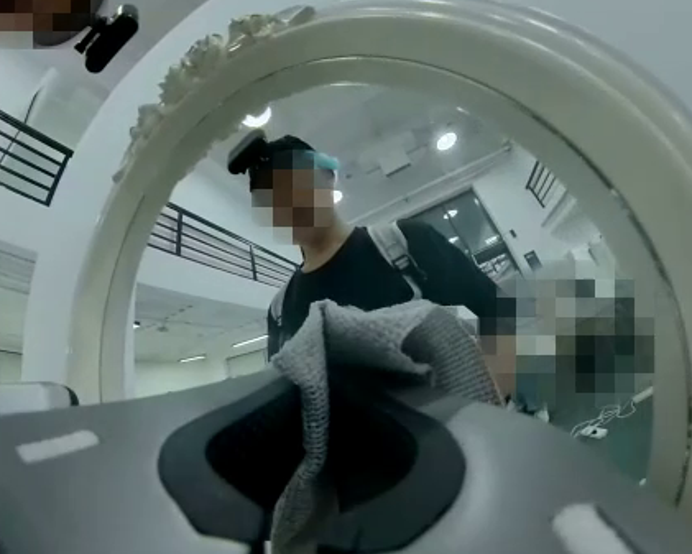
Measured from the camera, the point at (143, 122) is 21 centimetres away.
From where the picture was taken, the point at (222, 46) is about 17 centimetres away.
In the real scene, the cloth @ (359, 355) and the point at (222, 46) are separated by 30 centimetres, point to point.
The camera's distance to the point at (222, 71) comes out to 18 centimetres.
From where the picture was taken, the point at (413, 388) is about 9 centimetres away.
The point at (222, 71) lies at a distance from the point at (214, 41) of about 4 centimetres.
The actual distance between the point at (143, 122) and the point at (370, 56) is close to 27 centimetres.
